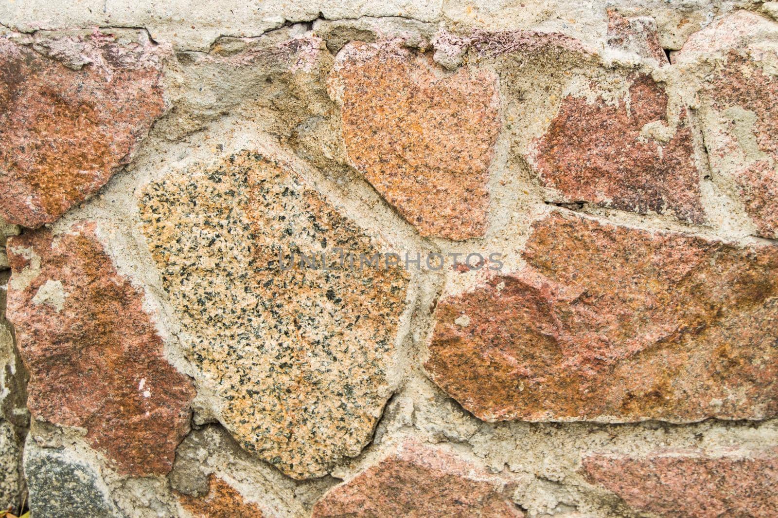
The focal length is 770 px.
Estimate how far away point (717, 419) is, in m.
0.660
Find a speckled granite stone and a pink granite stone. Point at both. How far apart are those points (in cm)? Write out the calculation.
Speckled granite stone: at (271, 312), depth ≈ 65.3 cm
Pink granite stone: at (94, 351), depth ≈ 66.7 cm
Offset across the image ≈ 15.9 cm
Depth offset = 66.7 − 65.3 = 1.4 cm
Straight-line distance = √(offset across the image² + depth offset²) = √(15.9² + 1.4²) = 16.0 cm
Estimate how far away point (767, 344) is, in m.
0.640
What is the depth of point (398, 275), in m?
0.646
